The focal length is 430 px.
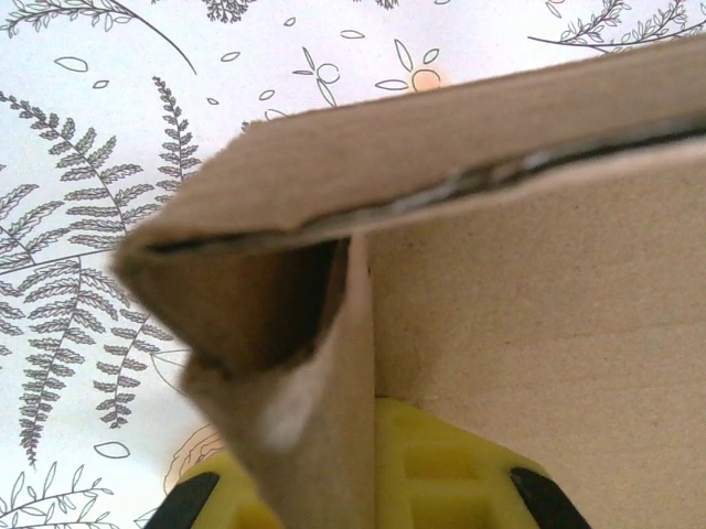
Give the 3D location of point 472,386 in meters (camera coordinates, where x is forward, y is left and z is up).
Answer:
(0.128, -0.035, -0.036)

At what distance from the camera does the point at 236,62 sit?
0.129m

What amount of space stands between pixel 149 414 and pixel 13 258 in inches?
2.25

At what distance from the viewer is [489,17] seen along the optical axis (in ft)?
0.467

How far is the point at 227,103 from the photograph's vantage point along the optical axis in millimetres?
128

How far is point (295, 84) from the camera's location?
0.431 ft

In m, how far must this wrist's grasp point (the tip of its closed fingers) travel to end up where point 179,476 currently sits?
0.065

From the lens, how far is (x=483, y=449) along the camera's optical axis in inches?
2.71

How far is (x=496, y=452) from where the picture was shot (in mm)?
68

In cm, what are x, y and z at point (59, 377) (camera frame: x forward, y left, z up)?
(11.8, 8.3, -3.1)

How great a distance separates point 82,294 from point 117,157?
40mm

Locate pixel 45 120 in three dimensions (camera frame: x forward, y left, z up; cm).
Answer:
(12.0, 8.8, 4.1)

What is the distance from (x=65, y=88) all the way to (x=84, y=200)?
3.2cm

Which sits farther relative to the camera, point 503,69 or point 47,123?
point 503,69

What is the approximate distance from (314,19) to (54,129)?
8.3 centimetres

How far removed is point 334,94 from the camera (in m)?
0.133

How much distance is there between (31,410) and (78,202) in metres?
0.059

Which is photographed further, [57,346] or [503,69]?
[503,69]

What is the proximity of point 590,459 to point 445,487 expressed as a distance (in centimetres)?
10.8

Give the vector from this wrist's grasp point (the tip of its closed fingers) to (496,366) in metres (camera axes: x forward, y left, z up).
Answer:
(0.034, -0.040, 0.004)

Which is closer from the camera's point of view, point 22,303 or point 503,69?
point 22,303

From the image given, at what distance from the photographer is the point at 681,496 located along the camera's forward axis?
14.3cm

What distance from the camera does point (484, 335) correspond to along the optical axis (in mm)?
124

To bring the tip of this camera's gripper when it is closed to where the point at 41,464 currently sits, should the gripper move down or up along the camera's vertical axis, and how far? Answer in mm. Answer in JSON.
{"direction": "down", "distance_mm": 20}

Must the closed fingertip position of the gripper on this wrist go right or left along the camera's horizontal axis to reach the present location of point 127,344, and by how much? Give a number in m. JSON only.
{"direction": "left", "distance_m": 0.067}
